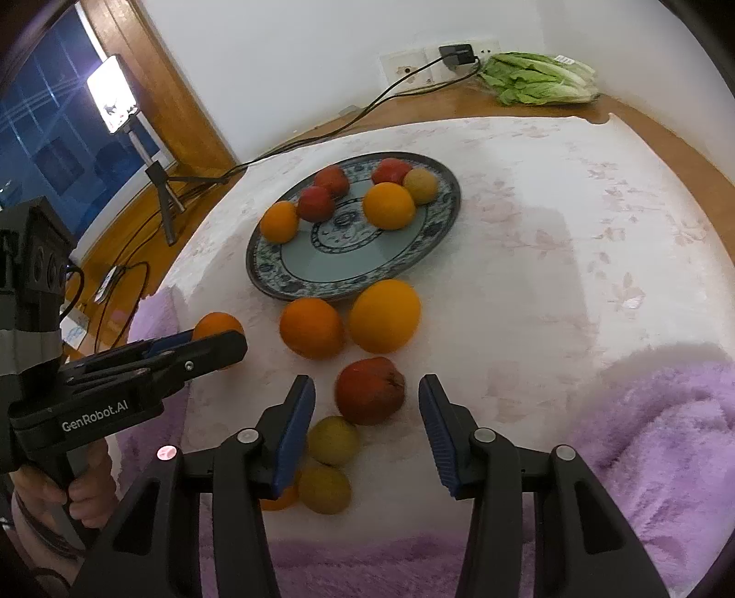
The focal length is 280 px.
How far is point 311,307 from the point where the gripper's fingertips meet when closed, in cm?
5.1

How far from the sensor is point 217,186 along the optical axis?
462 mm

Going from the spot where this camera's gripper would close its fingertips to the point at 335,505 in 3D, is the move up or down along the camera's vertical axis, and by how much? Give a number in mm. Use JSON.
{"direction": "down", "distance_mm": 48}

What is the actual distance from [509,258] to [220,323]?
181 millimetres

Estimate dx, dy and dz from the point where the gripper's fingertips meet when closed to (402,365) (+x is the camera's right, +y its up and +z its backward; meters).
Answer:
(0.017, 0.007, -0.016)

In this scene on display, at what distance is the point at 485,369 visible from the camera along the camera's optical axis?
130 mm

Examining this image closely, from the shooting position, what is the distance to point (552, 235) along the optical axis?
0.512 ft

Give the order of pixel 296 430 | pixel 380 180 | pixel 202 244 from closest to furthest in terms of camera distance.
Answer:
1. pixel 296 430
2. pixel 380 180
3. pixel 202 244

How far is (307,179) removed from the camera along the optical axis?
10.30 inches

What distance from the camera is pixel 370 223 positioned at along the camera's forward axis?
19.3cm

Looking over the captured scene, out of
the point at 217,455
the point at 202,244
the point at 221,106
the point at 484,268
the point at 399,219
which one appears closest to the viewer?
the point at 217,455

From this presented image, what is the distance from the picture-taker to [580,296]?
0.129 m

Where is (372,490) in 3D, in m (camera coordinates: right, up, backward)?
(0.002, -0.085, -0.114)

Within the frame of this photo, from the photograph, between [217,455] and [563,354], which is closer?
[217,455]

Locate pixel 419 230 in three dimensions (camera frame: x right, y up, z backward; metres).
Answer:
(0.035, 0.055, -0.187)

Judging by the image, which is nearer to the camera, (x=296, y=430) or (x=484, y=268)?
(x=296, y=430)

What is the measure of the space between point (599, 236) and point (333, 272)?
0.191 metres

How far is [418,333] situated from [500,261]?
7.0 centimetres

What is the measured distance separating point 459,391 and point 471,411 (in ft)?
0.040

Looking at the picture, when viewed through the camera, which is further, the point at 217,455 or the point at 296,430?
the point at 296,430

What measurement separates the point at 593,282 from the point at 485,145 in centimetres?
18.9

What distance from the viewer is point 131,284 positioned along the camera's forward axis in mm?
390

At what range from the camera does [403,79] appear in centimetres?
40.7

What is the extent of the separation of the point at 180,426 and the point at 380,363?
0.537 ft

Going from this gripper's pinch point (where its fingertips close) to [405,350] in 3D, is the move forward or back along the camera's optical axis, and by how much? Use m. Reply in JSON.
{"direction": "forward", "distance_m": 0.020}

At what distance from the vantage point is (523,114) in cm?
27.5

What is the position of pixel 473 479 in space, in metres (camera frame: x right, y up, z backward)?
(0.028, -0.045, -0.062)
